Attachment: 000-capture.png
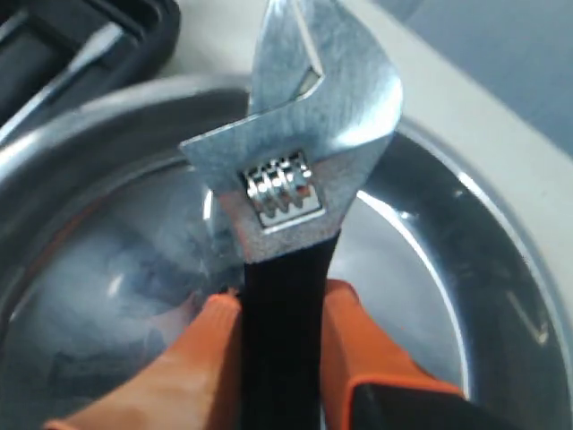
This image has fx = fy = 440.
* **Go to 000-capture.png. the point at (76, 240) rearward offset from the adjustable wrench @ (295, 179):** 8.6 cm.
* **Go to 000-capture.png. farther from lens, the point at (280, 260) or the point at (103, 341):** The point at (103, 341).
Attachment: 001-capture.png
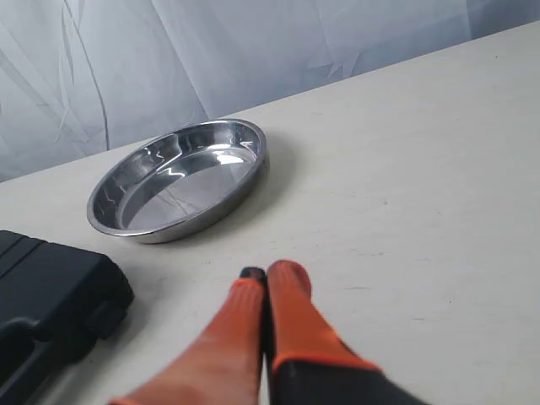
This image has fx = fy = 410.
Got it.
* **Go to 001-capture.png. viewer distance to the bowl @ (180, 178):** 57.9 cm.
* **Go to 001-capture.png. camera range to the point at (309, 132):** 56.6 cm.
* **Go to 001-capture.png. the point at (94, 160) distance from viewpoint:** 71.0 cm.
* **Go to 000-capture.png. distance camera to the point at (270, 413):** 12.0 cm.
